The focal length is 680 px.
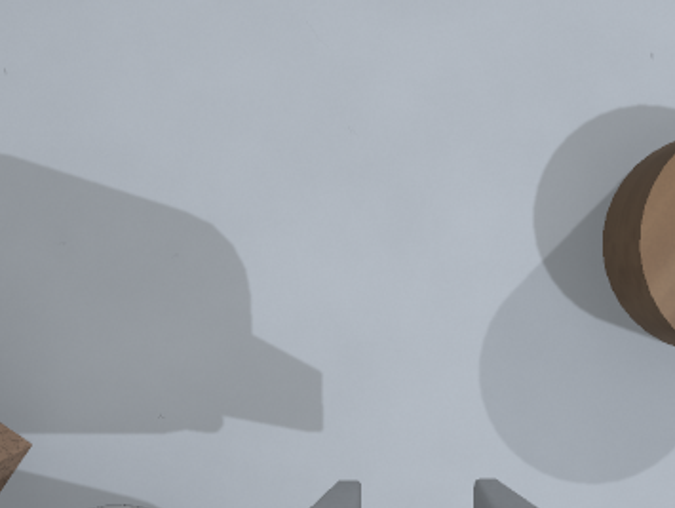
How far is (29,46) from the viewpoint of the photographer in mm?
189

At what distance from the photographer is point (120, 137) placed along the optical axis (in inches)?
7.37

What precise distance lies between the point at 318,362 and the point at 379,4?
0.097 metres

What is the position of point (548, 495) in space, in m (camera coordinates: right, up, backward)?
(0.057, -0.065, -0.178)

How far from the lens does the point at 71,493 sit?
0.188 metres

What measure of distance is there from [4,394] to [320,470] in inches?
3.45

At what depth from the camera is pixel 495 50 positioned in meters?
0.180

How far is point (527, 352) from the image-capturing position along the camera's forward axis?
0.179 meters

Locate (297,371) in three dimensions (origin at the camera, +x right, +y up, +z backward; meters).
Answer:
(-0.011, -0.032, -0.183)

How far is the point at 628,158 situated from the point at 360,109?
0.239 feet

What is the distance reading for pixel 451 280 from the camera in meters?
0.180

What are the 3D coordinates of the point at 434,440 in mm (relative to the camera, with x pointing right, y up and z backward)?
(26, -50, -180)

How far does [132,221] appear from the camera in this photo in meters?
0.187

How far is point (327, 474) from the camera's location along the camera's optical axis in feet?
0.598

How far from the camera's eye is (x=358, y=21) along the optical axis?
0.599 feet
